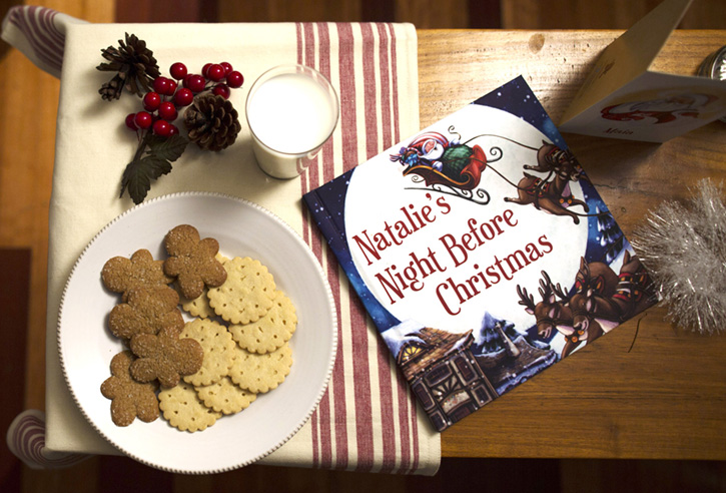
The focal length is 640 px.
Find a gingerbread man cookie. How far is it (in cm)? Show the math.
Pixel: (129, 394)
Endpoints: (113, 357), (146, 422)
Apparent size = √((146 - 113)² + (422 - 357)²) = 73 px
Physical size ≈ 5.8 cm
Depth = focal length × physical size / apparent size = 640 × 5.8 / 73 = 50.8 cm
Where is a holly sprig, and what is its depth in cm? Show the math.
Pixel: (160, 110)
Endpoints: (134, 202), (176, 62)
Apparent size = √((176 - 134)² + (202 - 62)²) = 146 px
Physical size ≈ 12.3 cm
Depth = focal length × physical size / apparent size = 640 × 12.3 / 146 = 53.9 cm
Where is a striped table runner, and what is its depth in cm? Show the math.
Pixel: (363, 131)
Endpoints: (170, 27), (387, 472)
Apparent size = √((387 - 170)² + (472 - 27)²) = 495 px
Physical size ≈ 42.5 cm
Depth = focal length × physical size / apparent size = 640 × 42.5 / 495 = 54.9 cm
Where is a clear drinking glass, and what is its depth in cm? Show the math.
Pixel: (290, 118)
Endpoints: (276, 177), (302, 65)
Apparent size = √((302 - 276)² + (177 - 65)²) = 115 px
Physical size ≈ 9.0 cm
Depth = focal length × physical size / apparent size = 640 × 9.0 / 115 = 50.1 cm
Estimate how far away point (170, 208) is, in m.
0.526
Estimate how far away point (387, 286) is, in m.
0.552
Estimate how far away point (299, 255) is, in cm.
52.7
